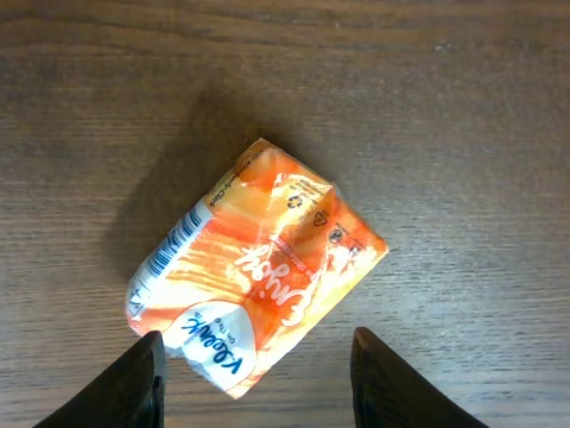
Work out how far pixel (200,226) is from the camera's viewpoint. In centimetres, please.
approximately 11.6 cm
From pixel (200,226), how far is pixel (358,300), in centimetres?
approximately 7.7 cm
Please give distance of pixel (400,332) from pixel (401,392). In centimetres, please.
approximately 10.6 cm
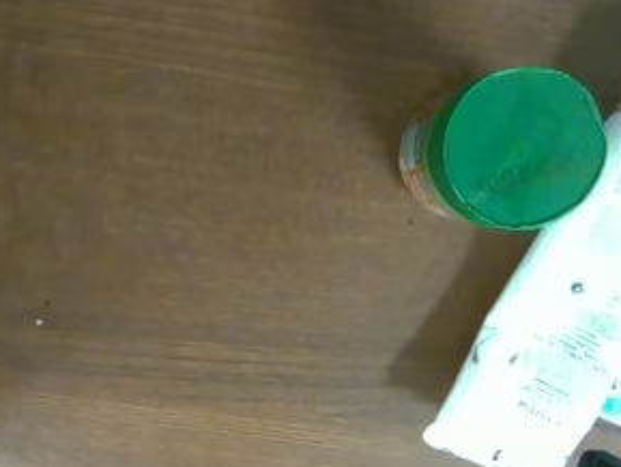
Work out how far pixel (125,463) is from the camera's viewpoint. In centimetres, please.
approximately 37.4 cm
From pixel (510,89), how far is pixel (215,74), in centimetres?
approximately 15.0 cm
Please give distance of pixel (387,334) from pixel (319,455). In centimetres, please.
approximately 7.6 cm
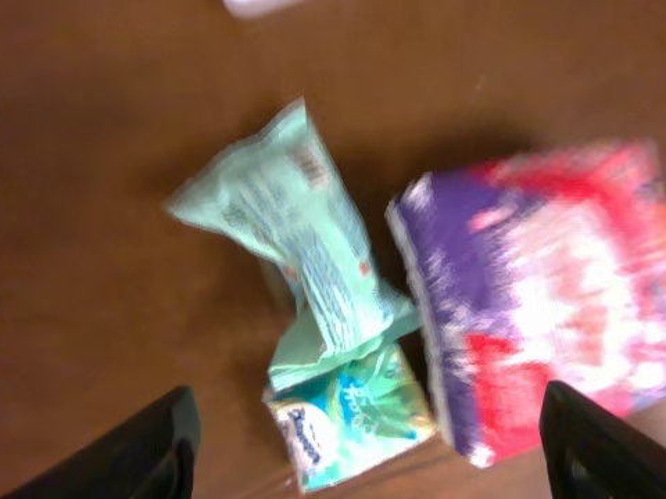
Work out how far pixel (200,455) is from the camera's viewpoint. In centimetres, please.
approximately 23.0 cm
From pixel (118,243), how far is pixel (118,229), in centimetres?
approximately 0.7 cm
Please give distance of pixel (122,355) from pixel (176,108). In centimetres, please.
approximately 12.4 cm
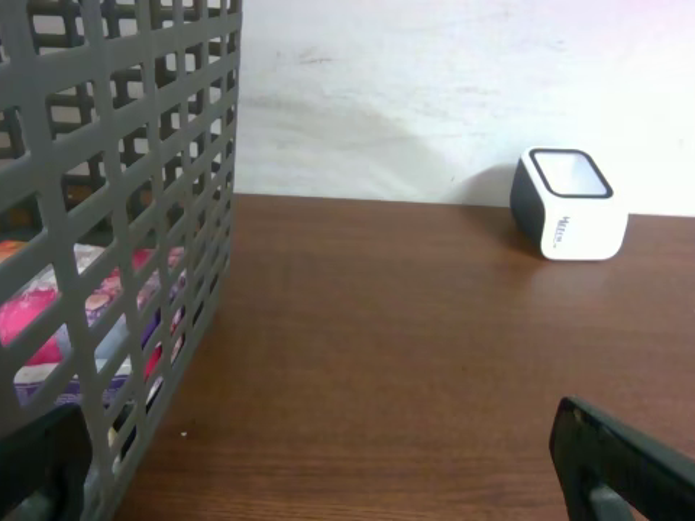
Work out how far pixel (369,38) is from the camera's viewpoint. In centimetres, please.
approximately 53.9 cm
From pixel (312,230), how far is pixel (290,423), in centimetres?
approximately 27.8 cm
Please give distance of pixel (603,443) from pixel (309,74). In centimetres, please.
approximately 54.9 cm
